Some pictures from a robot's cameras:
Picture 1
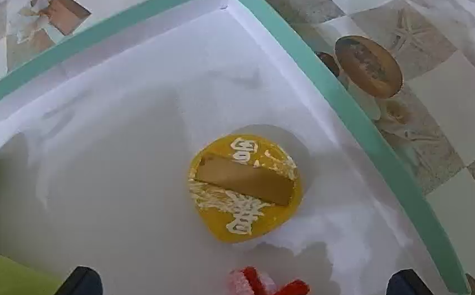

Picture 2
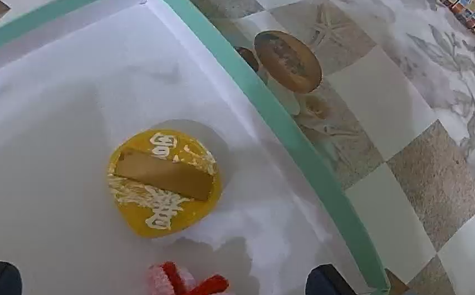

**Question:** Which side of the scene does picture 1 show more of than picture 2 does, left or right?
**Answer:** Left

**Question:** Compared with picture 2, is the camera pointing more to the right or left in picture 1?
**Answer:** Left

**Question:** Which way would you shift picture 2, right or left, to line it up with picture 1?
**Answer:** Right

